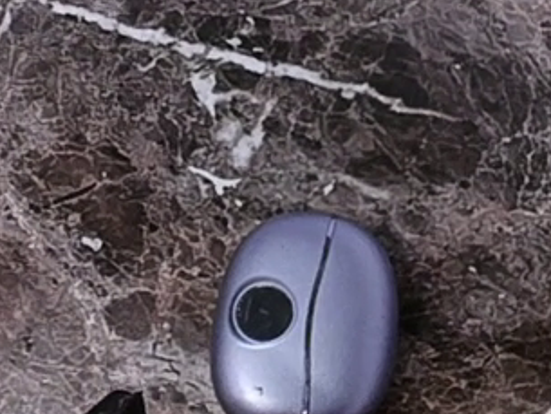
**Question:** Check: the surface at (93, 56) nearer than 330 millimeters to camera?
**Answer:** yes

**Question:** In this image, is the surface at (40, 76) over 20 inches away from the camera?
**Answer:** no

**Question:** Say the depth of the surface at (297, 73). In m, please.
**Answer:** 0.213 meters

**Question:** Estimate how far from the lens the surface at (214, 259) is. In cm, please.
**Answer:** 19.0 centimeters

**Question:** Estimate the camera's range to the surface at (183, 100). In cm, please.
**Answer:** 21.6 centimeters

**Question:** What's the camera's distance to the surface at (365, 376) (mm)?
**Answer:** 144 millimeters

